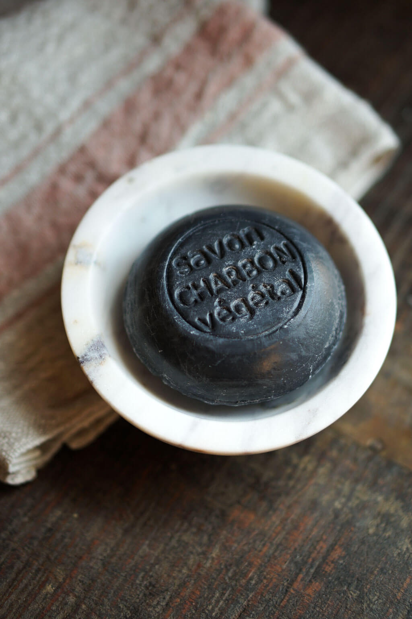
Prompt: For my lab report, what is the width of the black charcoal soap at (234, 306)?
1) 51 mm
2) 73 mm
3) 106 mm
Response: 2) 73 mm

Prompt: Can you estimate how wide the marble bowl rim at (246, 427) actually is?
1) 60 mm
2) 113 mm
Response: 2) 113 mm

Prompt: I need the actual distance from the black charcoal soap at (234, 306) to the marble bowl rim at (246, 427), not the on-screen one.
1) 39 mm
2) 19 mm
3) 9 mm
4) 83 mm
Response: 1) 39 mm

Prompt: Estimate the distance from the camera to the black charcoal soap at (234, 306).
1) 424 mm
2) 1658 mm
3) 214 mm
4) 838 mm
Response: 3) 214 mm

